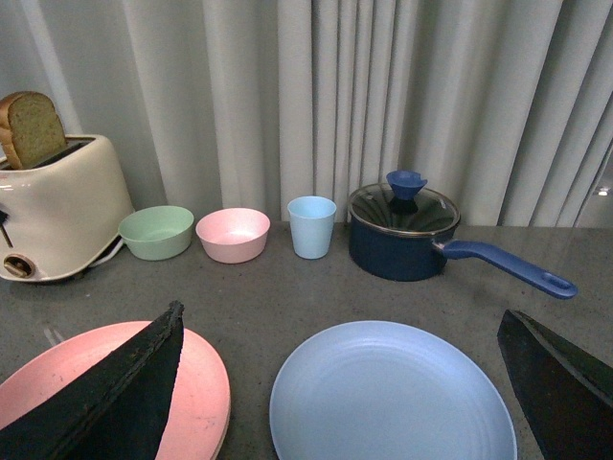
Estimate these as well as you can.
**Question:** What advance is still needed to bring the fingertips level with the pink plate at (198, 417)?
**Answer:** Roughly 14.8 cm.

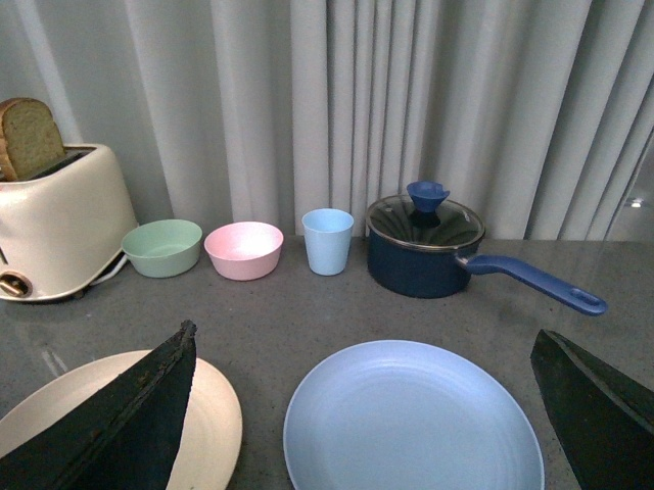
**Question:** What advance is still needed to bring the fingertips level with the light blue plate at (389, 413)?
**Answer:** Roughly 19.1 cm.

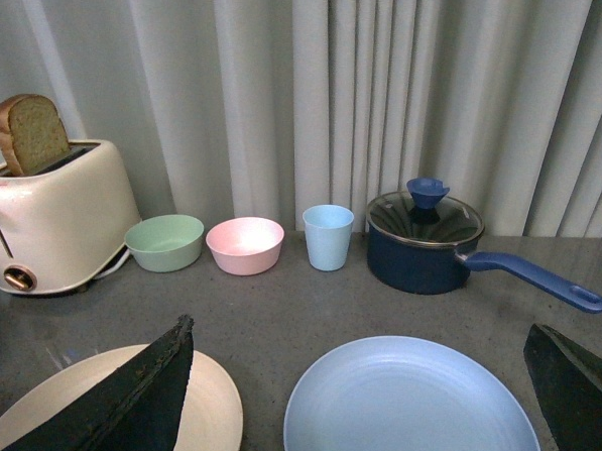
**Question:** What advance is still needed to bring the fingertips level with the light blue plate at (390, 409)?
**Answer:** Roughly 18.7 cm.

